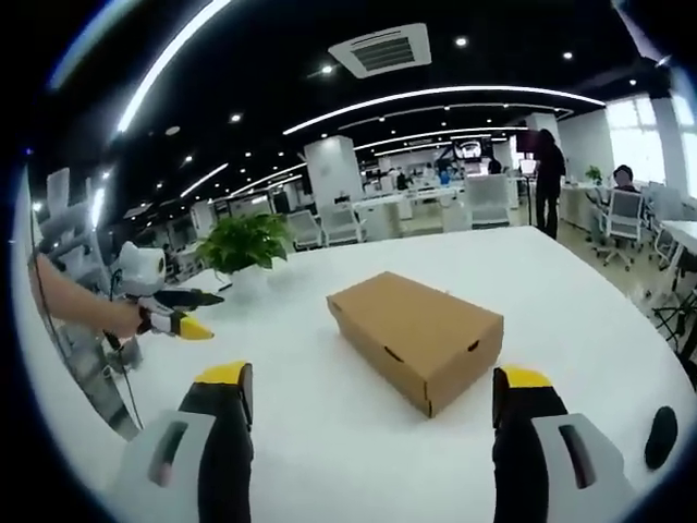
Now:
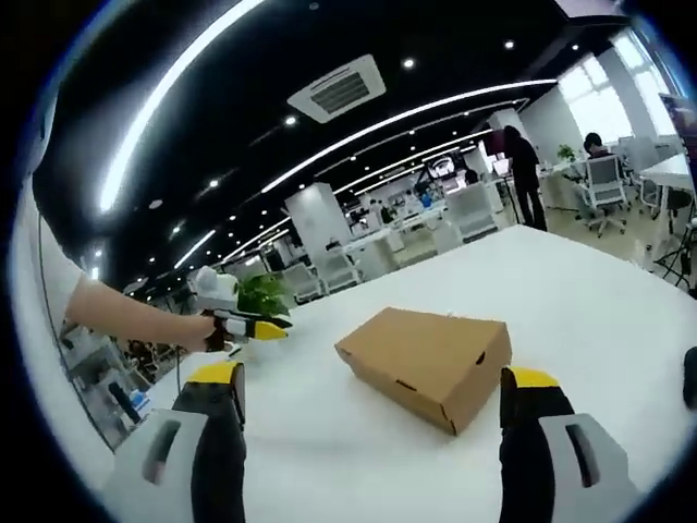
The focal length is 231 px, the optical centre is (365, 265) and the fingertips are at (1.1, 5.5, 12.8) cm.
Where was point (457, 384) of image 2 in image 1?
[445, 365]
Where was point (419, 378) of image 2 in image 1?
[408, 350]
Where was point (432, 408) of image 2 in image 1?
[414, 383]
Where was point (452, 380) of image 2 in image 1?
[441, 360]
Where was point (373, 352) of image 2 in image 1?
[364, 313]
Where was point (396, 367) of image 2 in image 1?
[386, 334]
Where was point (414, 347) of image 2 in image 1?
[408, 317]
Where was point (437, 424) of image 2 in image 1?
[412, 400]
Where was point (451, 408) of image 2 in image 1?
[432, 387]
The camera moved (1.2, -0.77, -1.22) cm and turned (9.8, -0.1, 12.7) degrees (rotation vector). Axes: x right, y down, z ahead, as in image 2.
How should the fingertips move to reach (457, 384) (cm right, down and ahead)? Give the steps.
Match in image 1: (445, 365)
Lens distortion: too large to triangulate
Depth ≈ 22.1 cm
Right of the camera ≈ 10.5 cm
Down from the camera ≈ 13.5 cm
Offset = (right, down, depth) - fingertips = (10.5, 13.5, 22.1) - (1.1, 5.5, 12.8) = (9.4, 8.0, 9.3) cm
Between the fingers? no
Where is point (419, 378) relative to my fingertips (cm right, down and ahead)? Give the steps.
Match in image 1: (408, 350)
Lens distortion: too large to triangulate
Depth ≈ 25.7 cm
Right of the camera ≈ 6.8 cm
Down from the camera ≈ 14.1 cm
Offset = (right, down, depth) - fingertips = (6.8, 14.1, 25.7) - (1.1, 5.5, 12.8) = (5.7, 8.6, 12.9) cm
Between the fingers? no
